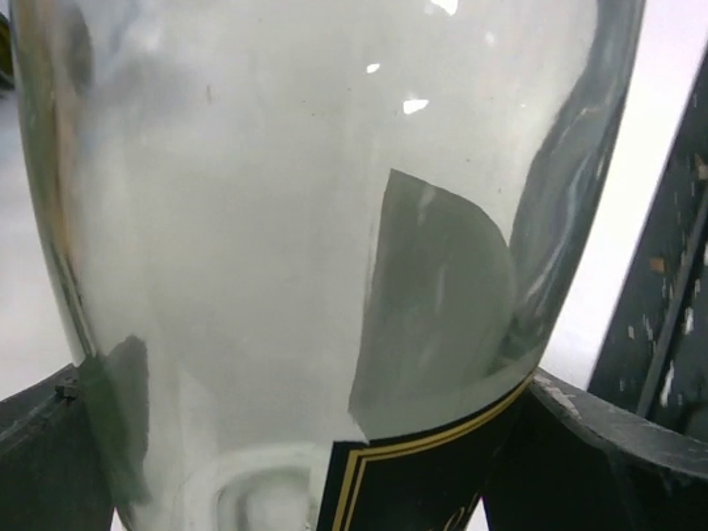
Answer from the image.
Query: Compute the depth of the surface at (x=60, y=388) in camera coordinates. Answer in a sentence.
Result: It's 99 mm away.
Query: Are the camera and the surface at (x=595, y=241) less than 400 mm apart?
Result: yes
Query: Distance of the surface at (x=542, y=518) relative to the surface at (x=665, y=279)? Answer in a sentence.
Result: That's roughly 216 mm.
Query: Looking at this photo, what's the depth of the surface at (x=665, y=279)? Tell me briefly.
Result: Around 280 mm.
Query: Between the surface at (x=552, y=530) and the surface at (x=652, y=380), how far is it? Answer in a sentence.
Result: It's about 212 mm.
